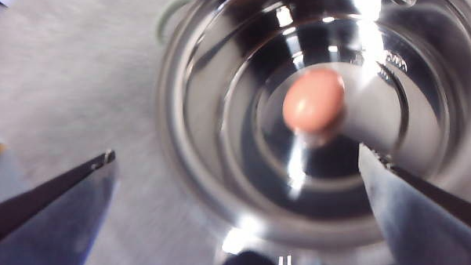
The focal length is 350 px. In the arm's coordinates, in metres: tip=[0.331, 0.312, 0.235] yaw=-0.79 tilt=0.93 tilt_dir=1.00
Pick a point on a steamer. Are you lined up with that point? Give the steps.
Steamer: at (214, 85)
Going straight down, the gripper lands at: (284, 211)
Error right in the picture ≈ -0.059 m
Error up in the picture ≈ 0.112 m
Picture right, in the arm's axes = (cos(yaw), sin(yaw)) = (cos(-0.79), sin(-0.79)) = (0.704, -0.710)
Picture up, in the arm's axes = (-sin(yaw), cos(yaw)) = (0.710, 0.704)
Move = error right · picture right + error up · picture up = -0.059 · (0.704, -0.710) + 0.112 · (0.710, 0.704) = (0.038, 0.121) m
Goal = tip + move = (0.331, 0.312) + (0.038, 0.121) = (0.369, 0.433) m
Length of the move = √(0.038² + 0.121²) = 0.127 m
Lined up (within 0.02 m)? 0.127 ≥ 0.02, so no
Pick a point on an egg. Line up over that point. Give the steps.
Egg: at (314, 102)
Going straight down, the gripper lands at: (284, 211)
Error right in the picture ≈ 0.023 m
Error up in the picture ≈ 0.087 m
Picture right, in the arm's axes = (cos(yaw), sin(yaw)) = (cos(-0.79), sin(-0.79)) = (0.704, -0.710)
Picture up, in the arm's axes = (-sin(yaw), cos(yaw)) = (0.710, 0.704)
Move = error right · picture right + error up · picture up = 0.023 · (0.704, -0.710) + 0.087 · (0.710, 0.704) = (0.078, 0.045) m
Goal = tip + move = (0.331, 0.312) + (0.078, 0.045) = (0.409, 0.357) m
Length of the move = √(0.078² + 0.045²) = 0.090 m
Already lined up (within 0.02 m)? 0.090 ≥ 0.02, so no
